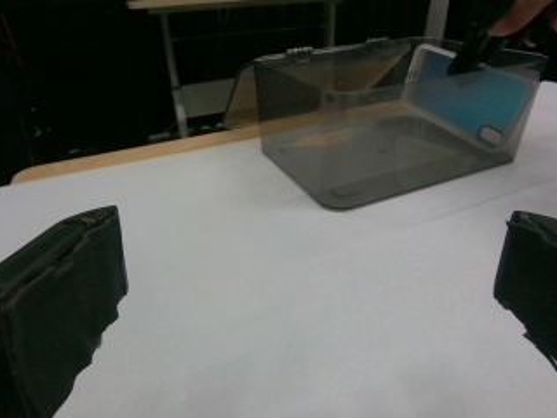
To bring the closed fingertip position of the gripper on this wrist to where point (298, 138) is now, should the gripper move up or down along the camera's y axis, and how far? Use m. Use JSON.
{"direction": "up", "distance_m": 0.069}

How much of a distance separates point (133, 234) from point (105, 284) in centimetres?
23.7

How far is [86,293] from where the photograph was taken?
0.241ft

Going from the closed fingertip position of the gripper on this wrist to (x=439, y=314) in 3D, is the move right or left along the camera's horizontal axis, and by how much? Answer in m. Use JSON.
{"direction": "right", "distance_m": 0.085}

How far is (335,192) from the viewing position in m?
0.31

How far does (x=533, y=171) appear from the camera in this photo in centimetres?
36.3

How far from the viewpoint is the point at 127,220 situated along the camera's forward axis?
0.32 m

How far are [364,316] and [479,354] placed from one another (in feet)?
0.20

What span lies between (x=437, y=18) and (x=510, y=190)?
223.0 cm

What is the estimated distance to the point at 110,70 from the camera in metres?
1.54

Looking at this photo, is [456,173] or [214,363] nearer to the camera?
[214,363]

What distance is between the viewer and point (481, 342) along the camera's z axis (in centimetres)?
20.2

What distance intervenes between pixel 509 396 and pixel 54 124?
2.00m

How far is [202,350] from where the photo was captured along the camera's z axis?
0.674 feet

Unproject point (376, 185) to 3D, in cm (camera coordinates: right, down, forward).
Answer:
(8.2, -2.0, 31.7)

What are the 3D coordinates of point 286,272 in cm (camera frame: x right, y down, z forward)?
(0.5, 4.3, 25.6)

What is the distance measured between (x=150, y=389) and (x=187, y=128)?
1705 mm

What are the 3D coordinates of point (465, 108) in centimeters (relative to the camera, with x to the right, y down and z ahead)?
(15.7, -8.4, 31.6)

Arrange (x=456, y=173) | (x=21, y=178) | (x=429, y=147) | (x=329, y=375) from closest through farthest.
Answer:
(x=329, y=375)
(x=429, y=147)
(x=456, y=173)
(x=21, y=178)

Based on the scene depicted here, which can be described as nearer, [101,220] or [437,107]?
[101,220]

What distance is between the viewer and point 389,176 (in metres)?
0.32

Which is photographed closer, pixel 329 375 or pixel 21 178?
pixel 329 375

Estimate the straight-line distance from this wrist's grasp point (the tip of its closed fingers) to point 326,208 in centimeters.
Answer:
21.3

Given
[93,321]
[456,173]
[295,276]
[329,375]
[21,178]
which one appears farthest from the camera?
[21,178]

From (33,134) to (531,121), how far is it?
1652 millimetres

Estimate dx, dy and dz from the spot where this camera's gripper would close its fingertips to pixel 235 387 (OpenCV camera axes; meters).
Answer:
(-0.030, 0.081, 0.073)

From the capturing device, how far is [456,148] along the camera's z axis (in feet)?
1.10
